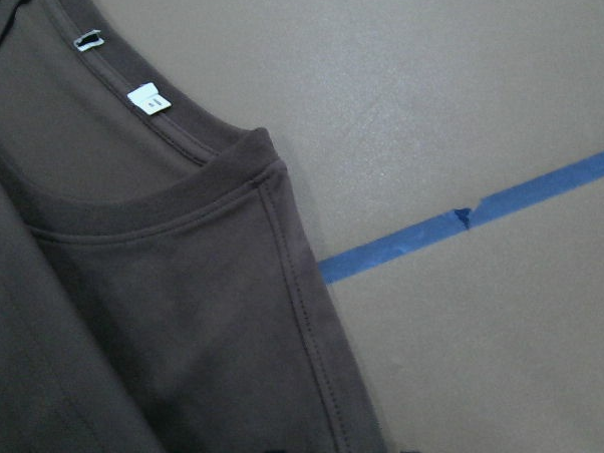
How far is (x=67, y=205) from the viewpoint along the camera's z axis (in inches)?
8.15

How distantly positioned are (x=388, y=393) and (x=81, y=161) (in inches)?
6.63

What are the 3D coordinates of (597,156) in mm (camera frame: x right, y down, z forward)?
(122, -29, 191)

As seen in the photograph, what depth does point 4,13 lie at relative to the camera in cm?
26.1

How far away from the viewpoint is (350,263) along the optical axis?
7.23 inches

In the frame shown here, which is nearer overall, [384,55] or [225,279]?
[225,279]

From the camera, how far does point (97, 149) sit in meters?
0.218

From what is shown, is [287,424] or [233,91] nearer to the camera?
[287,424]

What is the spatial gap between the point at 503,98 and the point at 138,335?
0.604ft

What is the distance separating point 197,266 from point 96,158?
0.076 meters

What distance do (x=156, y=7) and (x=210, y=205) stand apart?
5.06 inches

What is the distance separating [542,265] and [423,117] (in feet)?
0.260

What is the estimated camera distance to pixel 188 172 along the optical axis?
8.14 inches

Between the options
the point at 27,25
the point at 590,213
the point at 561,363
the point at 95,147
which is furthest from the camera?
the point at 27,25

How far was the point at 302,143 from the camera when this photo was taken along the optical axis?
0.208 m

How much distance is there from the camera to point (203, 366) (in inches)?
6.85

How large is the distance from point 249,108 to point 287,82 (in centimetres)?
2.3

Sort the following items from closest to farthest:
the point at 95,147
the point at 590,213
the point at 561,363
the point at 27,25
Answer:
1. the point at 561,363
2. the point at 590,213
3. the point at 95,147
4. the point at 27,25

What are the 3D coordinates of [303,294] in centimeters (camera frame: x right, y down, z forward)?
(0.1, 2.6, 18.0)

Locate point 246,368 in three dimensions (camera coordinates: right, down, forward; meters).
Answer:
(-0.021, 0.053, 0.172)

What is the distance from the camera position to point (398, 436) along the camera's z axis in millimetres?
158

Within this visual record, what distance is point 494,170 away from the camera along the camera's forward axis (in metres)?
0.193

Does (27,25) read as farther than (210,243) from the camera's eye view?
Yes
